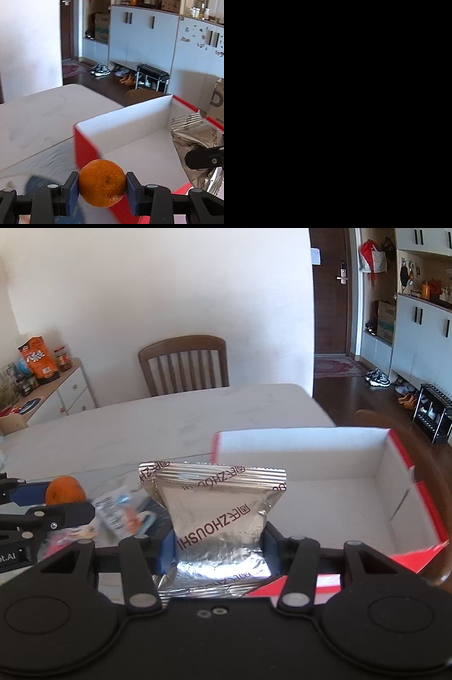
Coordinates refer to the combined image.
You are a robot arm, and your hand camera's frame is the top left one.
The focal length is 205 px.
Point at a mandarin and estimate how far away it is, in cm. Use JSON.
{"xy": [102, 183], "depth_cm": 12.3}
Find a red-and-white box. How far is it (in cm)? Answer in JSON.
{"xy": [126, 121], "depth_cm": 42.3}
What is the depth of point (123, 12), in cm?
202.8
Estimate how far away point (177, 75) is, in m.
1.876
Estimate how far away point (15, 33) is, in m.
1.000
